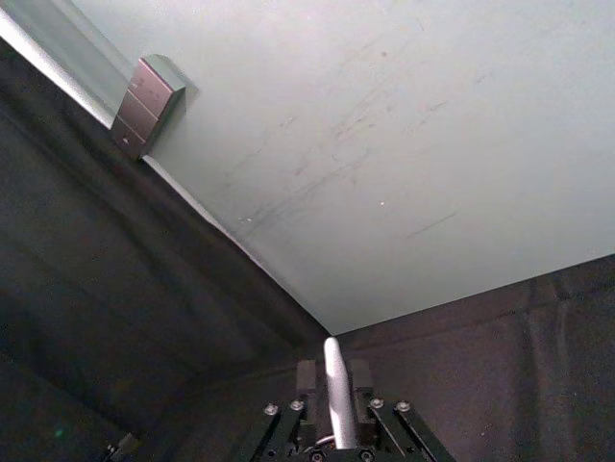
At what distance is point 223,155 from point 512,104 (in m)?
0.575

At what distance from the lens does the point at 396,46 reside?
1.895 ft

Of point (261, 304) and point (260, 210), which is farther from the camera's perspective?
point (261, 304)

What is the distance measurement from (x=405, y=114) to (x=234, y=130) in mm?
357

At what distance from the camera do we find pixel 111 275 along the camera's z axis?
905mm

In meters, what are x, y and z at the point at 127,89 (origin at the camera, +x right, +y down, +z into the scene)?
(-0.383, -0.302, 0.801)

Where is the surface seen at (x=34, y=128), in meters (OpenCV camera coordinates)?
(-0.633, -0.239, 0.870)

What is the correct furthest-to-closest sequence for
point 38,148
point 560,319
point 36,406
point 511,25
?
point 38,148 > point 36,406 > point 511,25 > point 560,319

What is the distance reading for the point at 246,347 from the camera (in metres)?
1.020

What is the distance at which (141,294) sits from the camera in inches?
36.62

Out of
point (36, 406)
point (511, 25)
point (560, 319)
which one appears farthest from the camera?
point (36, 406)

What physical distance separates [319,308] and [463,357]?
27.53 inches

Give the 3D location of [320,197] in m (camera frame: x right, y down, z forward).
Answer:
(0.029, -0.072, 0.811)

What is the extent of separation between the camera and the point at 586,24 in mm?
477

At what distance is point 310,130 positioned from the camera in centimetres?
72.5

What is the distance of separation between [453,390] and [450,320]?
7.9 centimetres

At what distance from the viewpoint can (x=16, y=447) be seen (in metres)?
0.744

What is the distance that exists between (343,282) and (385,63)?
0.524m

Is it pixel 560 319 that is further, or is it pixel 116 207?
pixel 116 207

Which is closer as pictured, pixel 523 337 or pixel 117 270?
pixel 523 337

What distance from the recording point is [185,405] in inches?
31.84

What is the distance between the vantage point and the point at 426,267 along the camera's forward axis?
806mm

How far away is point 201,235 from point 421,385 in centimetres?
72.7
